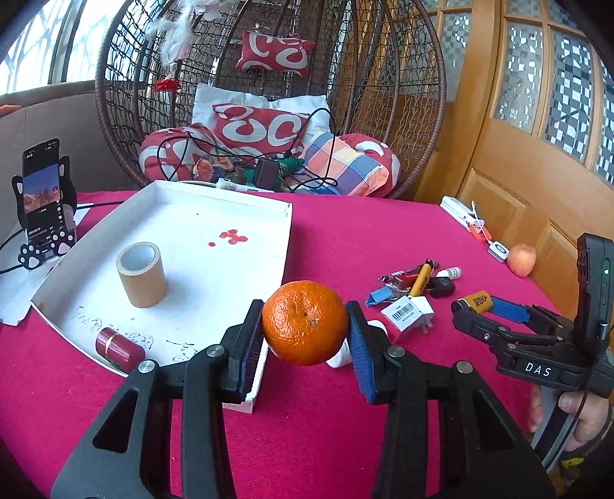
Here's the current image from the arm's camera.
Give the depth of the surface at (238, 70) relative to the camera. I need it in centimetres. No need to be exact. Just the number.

78

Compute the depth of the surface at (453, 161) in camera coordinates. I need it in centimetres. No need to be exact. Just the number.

64

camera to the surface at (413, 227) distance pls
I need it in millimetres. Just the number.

487

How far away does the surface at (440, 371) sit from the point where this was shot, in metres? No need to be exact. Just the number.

0.07

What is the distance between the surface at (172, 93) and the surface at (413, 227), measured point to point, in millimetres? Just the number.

879

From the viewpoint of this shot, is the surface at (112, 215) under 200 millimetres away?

no

